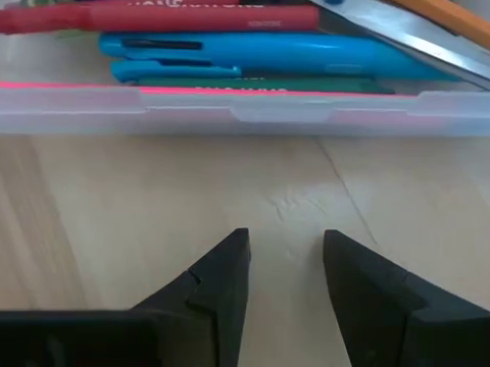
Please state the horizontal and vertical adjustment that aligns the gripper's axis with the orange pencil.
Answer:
Right 6 cm, up 6 cm
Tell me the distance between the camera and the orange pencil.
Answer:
10 cm
